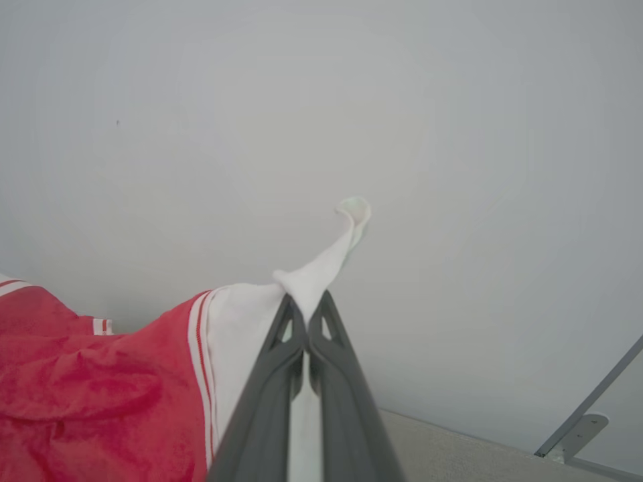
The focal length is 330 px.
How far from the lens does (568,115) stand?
0.344 metres

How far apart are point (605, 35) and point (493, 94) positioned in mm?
101

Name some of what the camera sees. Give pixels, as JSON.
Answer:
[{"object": "garment", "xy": [45, 395]}]

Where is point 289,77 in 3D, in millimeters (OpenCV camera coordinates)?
(-37, -192, 388)

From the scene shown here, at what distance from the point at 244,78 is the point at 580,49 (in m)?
0.347

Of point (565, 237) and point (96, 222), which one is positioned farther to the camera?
point (96, 222)

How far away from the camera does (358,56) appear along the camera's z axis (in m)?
0.361

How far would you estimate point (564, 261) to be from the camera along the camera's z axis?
16.70 inches

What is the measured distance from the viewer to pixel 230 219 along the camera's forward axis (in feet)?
1.699

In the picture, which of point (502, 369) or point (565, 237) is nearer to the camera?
point (565, 237)

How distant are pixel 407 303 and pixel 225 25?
449 millimetres

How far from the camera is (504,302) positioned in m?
0.477

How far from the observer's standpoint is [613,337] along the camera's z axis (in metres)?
0.461

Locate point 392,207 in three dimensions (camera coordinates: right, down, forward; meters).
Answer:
(0.092, -0.044, 0.443)

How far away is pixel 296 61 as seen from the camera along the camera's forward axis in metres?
0.377

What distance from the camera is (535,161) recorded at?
37.3cm

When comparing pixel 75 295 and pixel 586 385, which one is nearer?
pixel 586 385

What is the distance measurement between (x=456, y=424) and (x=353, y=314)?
12.22 inches
